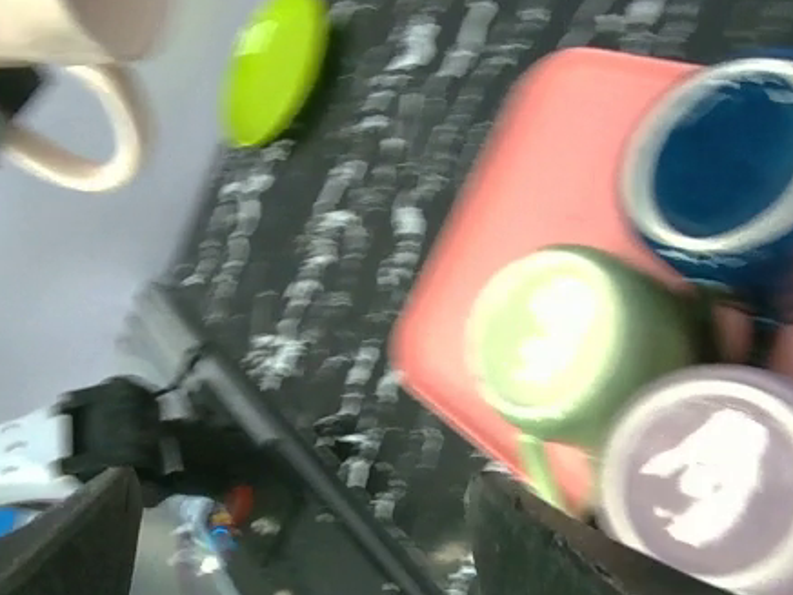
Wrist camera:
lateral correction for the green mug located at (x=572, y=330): right
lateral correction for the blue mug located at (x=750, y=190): right
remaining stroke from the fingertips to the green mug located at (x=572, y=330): 12 cm
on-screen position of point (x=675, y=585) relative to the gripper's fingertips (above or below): below
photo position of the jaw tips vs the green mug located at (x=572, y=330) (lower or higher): lower
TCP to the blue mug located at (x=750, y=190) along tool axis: 13 cm
